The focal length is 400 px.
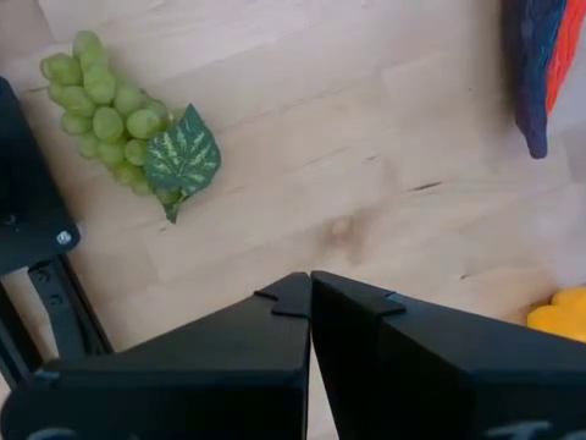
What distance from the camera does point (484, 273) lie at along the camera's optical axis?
1.175ft

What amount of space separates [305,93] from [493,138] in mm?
160

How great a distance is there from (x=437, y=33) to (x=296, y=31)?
109 mm

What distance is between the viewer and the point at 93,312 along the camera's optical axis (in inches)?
11.88

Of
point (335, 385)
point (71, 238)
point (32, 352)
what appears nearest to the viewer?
point (335, 385)

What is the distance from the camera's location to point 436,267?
1.145ft

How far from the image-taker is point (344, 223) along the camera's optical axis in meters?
0.326

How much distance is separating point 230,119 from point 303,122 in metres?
0.056

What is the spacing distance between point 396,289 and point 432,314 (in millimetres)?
293

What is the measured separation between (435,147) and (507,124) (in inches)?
2.50

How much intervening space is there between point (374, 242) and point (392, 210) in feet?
0.099

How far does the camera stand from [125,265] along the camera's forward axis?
301 mm

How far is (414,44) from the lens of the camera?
305 millimetres

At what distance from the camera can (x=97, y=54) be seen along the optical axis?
0.765ft

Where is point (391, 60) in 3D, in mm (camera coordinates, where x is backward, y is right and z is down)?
(-305, 74, -121)

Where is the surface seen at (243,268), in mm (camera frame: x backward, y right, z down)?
(-319, -41, 39)

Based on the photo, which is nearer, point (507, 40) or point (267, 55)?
point (267, 55)

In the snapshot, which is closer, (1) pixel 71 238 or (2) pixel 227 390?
(2) pixel 227 390

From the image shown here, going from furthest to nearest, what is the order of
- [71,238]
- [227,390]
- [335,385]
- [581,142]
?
[581,142] > [71,238] > [335,385] > [227,390]

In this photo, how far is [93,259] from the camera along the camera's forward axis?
296 mm

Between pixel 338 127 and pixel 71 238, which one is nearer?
pixel 71 238

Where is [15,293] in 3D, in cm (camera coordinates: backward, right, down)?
(-28.9, -21.5, 5.7)

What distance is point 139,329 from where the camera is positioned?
0.314m
